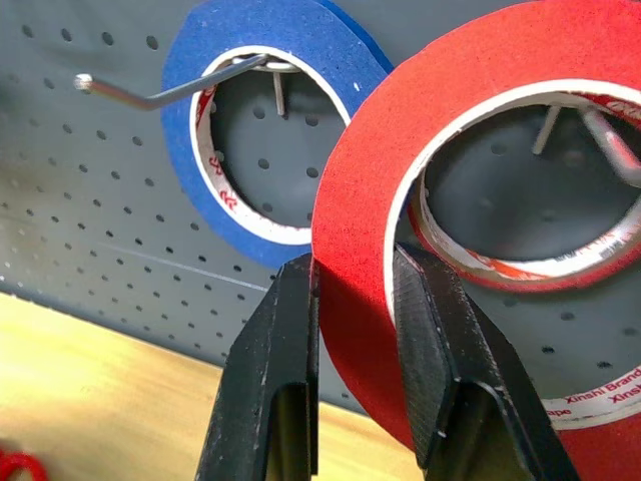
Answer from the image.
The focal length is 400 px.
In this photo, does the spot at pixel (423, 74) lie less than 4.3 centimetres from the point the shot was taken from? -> No.
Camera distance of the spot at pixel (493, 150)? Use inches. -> 5.2 inches.
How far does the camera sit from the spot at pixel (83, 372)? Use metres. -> 0.313 metres.
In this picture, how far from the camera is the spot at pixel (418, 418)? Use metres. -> 0.069 metres.
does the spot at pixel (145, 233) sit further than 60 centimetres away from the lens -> No.
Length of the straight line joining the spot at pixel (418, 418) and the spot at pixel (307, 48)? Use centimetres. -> 11.2 centimetres.
